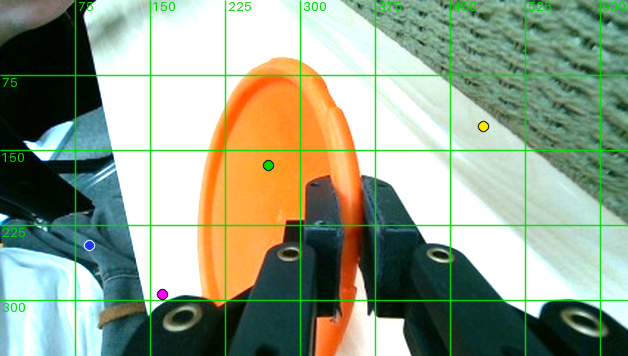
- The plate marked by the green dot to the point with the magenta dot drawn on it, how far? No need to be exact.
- 0.11 metres.
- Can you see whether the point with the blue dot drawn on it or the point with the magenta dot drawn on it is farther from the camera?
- The point with the blue dot drawn on it.
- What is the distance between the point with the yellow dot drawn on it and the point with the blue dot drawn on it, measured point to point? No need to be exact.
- 0.38 metres.
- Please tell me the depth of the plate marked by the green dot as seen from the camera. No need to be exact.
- 0.18 metres.
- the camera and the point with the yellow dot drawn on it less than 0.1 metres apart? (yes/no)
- No.
